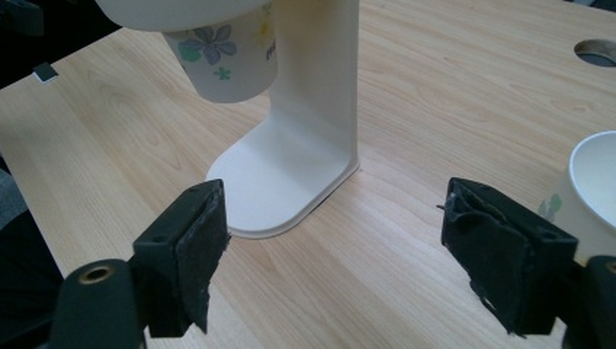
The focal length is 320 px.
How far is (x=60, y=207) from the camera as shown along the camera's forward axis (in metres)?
0.294

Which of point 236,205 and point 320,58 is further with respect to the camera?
point 236,205

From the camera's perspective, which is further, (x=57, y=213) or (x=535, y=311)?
(x=57, y=213)

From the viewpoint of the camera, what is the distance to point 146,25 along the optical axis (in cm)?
12.0

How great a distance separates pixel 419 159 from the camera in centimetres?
27.9

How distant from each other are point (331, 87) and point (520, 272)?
0.171m

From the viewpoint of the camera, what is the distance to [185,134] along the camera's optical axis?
13.04 inches

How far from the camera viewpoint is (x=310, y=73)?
0.221m

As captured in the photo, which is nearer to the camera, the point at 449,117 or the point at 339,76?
the point at 339,76

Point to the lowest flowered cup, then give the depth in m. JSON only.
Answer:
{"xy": [224, 58], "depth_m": 0.157}

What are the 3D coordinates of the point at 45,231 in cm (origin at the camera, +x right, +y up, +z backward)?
(-23.4, -5.2, -28.0)

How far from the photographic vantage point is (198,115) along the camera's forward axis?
1.139ft

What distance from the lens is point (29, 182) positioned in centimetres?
31.8

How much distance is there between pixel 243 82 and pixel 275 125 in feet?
0.438

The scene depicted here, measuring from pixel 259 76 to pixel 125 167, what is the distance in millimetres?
213

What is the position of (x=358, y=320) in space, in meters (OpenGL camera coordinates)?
(0.034, -0.097, -0.209)

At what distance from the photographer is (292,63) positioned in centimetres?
22.8

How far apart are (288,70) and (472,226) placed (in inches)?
7.56

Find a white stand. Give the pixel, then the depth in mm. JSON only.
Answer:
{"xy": [313, 109], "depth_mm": 249}
